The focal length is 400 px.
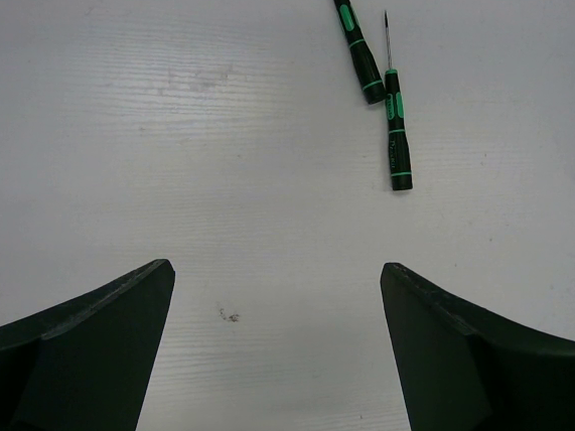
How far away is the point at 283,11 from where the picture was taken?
309mm

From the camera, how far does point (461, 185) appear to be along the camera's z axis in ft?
1.100

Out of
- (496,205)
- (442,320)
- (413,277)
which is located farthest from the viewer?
(496,205)

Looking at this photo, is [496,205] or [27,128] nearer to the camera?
[27,128]

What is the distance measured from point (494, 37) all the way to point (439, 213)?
0.514ft

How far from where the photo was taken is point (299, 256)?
1.051 feet

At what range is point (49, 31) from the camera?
28.9cm

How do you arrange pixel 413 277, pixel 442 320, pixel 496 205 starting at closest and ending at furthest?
1. pixel 442 320
2. pixel 413 277
3. pixel 496 205

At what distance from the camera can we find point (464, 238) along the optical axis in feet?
1.109

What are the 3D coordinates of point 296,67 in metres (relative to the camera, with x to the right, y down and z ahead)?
(0.007, -0.116, 0.313)

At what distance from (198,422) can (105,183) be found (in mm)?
205

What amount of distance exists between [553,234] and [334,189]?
8.12 inches

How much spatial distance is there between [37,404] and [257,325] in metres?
0.254

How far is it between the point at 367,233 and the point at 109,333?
25.3cm

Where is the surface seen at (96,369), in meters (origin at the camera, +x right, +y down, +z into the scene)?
(-0.046, 0.037, 0.093)

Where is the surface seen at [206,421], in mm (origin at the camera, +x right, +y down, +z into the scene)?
(-66, 169, 317)

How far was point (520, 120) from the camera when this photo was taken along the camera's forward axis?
339mm

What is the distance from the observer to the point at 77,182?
296 millimetres

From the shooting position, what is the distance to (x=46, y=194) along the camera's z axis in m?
0.293

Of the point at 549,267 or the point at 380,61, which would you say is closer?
the point at 380,61

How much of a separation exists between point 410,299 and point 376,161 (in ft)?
0.732

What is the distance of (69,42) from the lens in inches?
11.45

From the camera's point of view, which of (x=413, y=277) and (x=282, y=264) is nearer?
(x=413, y=277)
